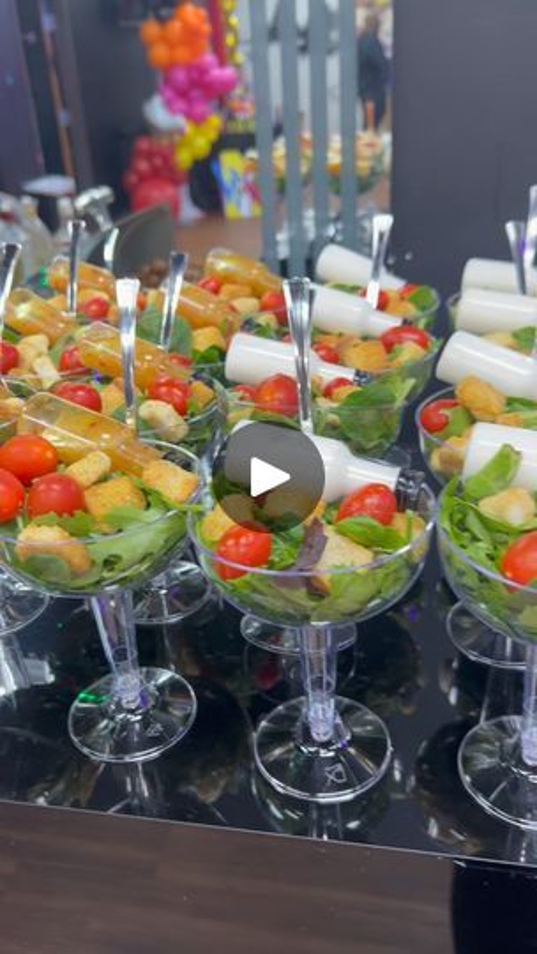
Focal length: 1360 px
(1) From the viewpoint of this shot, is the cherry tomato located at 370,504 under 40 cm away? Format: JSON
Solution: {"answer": false}
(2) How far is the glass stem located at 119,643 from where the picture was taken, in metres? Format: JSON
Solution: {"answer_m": 0.64}
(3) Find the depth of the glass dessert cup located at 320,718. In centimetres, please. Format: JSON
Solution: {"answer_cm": 63}
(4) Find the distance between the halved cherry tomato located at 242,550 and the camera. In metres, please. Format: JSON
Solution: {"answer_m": 0.54}
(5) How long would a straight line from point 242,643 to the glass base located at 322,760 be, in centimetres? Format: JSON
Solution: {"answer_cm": 9}
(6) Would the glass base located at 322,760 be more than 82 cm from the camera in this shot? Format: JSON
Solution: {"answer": false}
